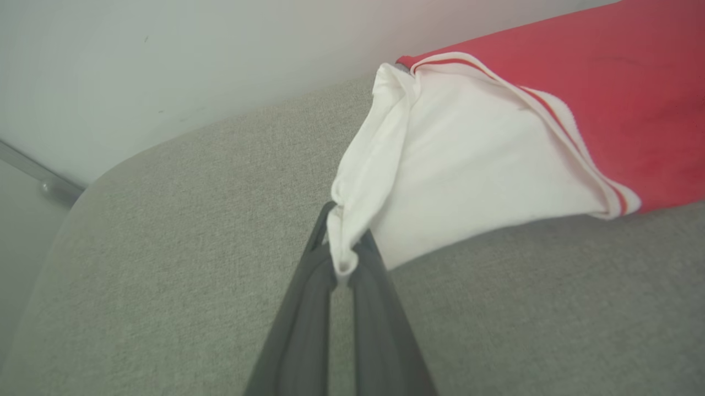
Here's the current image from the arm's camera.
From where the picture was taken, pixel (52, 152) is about 45 cm away.
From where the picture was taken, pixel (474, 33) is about 43 cm away.
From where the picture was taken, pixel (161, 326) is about 17 cm away.
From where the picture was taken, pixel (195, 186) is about 24 cm away.
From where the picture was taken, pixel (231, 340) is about 16 cm away.
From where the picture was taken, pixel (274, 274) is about 17 cm away.
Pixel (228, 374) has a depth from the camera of 15 cm.
